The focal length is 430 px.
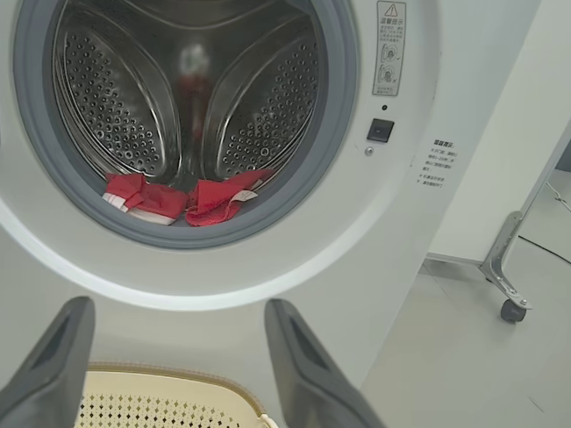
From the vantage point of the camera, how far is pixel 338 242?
19.83 inches

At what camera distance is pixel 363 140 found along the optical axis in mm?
476

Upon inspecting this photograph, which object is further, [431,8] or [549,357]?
[549,357]

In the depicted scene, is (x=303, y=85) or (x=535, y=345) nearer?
(x=303, y=85)

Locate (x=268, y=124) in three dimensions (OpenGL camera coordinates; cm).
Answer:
(-3.3, 16.0, -80.9)

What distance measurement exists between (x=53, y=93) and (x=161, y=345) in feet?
1.096

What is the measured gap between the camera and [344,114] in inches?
18.14

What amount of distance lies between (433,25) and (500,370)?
33.65 inches

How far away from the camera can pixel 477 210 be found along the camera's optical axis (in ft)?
4.215

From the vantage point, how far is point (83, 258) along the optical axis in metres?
0.470

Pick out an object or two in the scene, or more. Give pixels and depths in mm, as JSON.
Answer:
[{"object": "cream basket", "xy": [240, 423], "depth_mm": 525}, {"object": "white washing machine", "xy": [396, 221], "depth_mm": 505}]

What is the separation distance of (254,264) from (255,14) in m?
0.419

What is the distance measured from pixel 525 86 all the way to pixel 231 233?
3.009 ft

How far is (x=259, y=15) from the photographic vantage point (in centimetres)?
71.3

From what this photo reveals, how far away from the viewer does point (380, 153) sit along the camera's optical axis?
1.575 feet

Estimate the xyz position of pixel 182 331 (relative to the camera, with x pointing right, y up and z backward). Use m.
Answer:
(-0.131, -0.151, -0.534)

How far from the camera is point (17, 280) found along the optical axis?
0.462 m

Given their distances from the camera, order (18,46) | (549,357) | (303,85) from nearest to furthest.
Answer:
(18,46) → (303,85) → (549,357)
